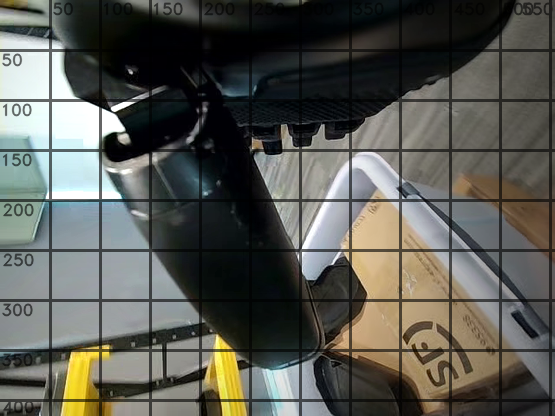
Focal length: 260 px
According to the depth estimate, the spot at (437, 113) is 28.6 in from the camera.
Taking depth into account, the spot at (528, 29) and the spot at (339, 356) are 31.0 in apart.
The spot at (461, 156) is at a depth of 26.6 in.
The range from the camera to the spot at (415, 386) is 14.8 in.
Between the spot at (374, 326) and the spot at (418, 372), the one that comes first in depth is the spot at (418, 372).
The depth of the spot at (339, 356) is 20.8 in.
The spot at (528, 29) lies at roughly 21.1 in from the camera.
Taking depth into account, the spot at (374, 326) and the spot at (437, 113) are 24.1 in apart.
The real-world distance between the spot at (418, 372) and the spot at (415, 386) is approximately 1.9 in.
